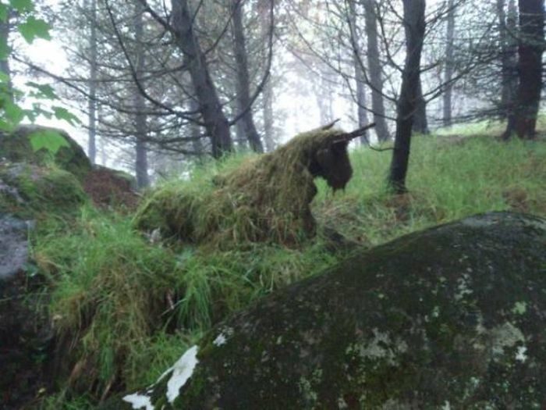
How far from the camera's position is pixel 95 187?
6.11 metres

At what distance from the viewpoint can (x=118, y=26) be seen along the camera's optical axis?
6.83m

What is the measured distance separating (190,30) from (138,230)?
3.92 meters

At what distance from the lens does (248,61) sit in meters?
8.73

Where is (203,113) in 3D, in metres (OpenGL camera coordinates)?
(-1.08, 1.43, -6.80)

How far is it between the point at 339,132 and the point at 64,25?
10235 mm

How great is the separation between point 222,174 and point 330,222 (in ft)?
3.80

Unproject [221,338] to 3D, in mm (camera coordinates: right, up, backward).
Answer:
(-195, -501, -1629)

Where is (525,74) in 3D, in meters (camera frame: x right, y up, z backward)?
(4.40, 2.27, -7.55)

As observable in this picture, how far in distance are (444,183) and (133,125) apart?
452cm

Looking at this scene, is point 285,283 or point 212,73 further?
point 212,73

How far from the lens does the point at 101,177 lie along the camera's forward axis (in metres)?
6.75

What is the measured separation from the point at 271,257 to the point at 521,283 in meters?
1.95

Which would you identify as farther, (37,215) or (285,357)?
(37,215)

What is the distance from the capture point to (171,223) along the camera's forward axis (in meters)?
3.97

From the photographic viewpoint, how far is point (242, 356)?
151cm

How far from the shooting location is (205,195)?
3918 mm

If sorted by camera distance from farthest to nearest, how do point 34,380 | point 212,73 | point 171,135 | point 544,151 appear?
1. point 212,73
2. point 171,135
3. point 544,151
4. point 34,380

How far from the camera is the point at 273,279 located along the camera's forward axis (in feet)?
10.1

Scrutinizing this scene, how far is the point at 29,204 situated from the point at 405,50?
4096mm

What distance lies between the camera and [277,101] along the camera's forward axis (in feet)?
96.8

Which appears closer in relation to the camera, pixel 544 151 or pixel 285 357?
pixel 285 357

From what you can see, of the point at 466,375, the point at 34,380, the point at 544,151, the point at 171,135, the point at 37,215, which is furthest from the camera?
the point at 171,135
